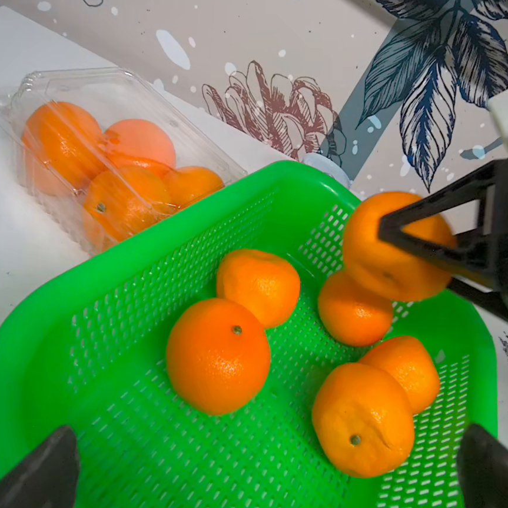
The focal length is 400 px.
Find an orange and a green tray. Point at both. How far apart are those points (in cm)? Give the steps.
Orange: at (218, 352), depth ~ 26.5 cm
Green tray: at (206, 497), depth ~ 25.8 cm
Offset across the image ~ 8.6 cm
Depth offset = 26.5 - 25.8 = 0.7 cm
Distance = sqrt(offset across the image**2 + depth offset**2) = sqrt(8.6**2 + 0.7**2) = 8.6 cm
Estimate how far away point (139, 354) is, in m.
0.297
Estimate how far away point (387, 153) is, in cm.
70.3
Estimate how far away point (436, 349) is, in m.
0.401
